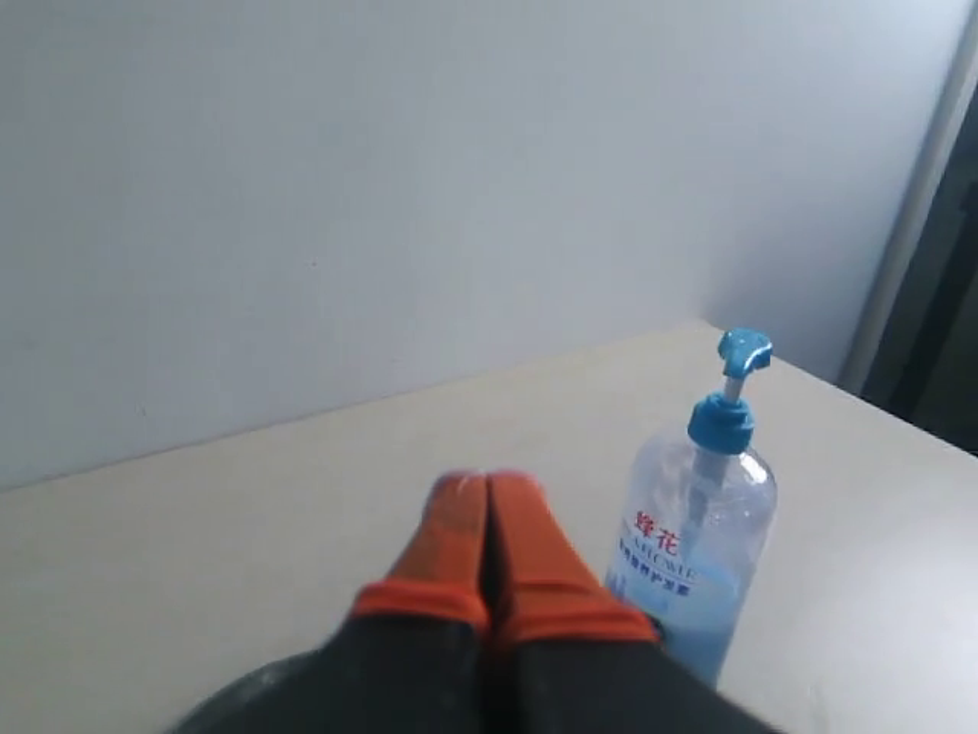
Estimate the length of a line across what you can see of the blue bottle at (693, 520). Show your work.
Actual span ≈ 18.5 cm
Edge pixels: (659, 624), (756, 332)
Span in the image = √((756 − 659)² + (624 − 332)²) = 308 px
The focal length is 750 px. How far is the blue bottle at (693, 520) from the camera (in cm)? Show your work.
Depth = focal length × actual span / span in the image = 750 × 18.5 / 308 = 45.0 cm
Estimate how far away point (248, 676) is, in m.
0.46
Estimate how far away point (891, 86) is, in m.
1.17
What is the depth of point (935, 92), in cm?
126.5
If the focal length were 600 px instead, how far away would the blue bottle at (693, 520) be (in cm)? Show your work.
Depth = focal length × actual span / span in the image = 600 × 18.5 / 308 = 36.0 cm
